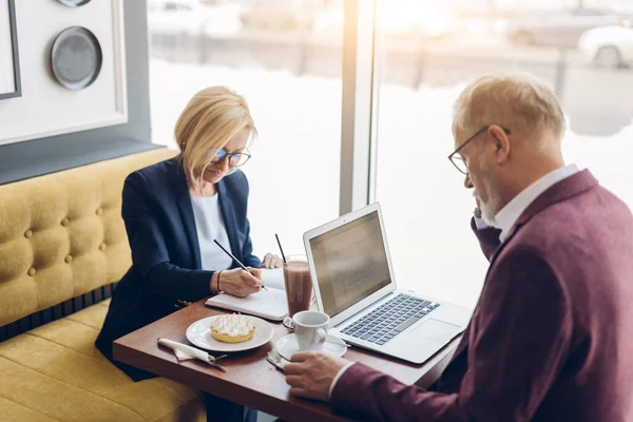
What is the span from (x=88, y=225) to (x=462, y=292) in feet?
4.90

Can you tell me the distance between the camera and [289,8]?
10.1 ft

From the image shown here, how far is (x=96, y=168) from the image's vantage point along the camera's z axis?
8.89ft

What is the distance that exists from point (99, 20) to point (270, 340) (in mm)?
1647

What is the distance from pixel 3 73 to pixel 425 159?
5.27 ft

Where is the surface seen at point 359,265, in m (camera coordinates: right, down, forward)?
(0.12, 0.15, 2.06)

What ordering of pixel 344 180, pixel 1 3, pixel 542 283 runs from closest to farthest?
pixel 542 283, pixel 1 3, pixel 344 180

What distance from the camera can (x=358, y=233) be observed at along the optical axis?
207 centimetres

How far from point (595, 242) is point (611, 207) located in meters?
0.14

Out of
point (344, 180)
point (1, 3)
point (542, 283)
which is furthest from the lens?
point (344, 180)

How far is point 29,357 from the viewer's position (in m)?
2.38

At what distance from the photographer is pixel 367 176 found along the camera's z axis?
3.09 m

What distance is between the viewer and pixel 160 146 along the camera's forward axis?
306 centimetres

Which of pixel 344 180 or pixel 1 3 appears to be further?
pixel 344 180

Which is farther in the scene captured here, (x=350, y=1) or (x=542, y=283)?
(x=350, y=1)

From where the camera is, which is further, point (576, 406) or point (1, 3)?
point (1, 3)

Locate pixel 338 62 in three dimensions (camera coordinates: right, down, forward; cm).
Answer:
(9, -60, 304)

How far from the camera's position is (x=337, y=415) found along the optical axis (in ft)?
5.10

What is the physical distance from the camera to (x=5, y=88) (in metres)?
2.56

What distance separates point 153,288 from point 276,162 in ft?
4.08

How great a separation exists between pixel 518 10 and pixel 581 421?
5.41 ft

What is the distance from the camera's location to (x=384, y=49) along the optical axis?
9.75 feet

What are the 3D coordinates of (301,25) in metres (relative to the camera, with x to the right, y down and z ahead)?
(-0.06, -0.77, 3.08)
